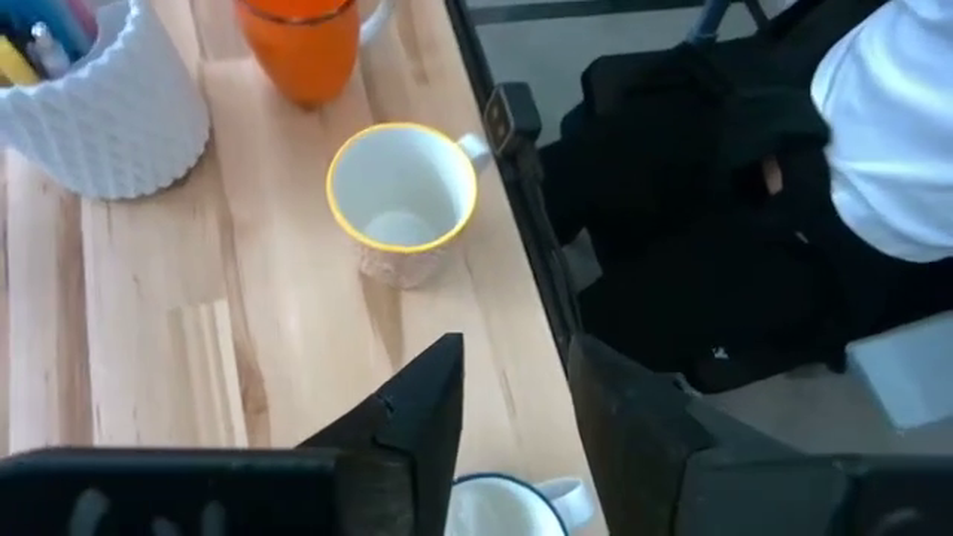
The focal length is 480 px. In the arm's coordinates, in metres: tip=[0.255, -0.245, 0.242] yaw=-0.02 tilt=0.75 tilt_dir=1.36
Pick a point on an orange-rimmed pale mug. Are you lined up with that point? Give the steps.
Orange-rimmed pale mug: pixel (405, 171)
Where the gripper would land if lowered straight down: (431, 431)
Error right in the image ≈ -0.030 m
Error up in the image ≈ 0.159 m
Image right, in the arm's axes = (cos(yaw), sin(yaw)) = (cos(-0.02), sin(-0.02)) = (1.000, -0.020)
Image up, in the arm's axes = (-sin(yaw), cos(yaw)) = (0.020, 1.000)
Move = error right × image right + error up × image up = -0.030 × (1.000, -0.020) + 0.159 × (0.020, 1.000) = (-0.027, 0.160) m
Goal = tip + move = (0.255, -0.245) + (-0.027, 0.160) = (0.228, -0.085) m
Length of the move = √((-0.027)² + 0.160²) = 0.162 m
Lined up (within 0.02 m)? 0.162 ≥ 0.02, so no
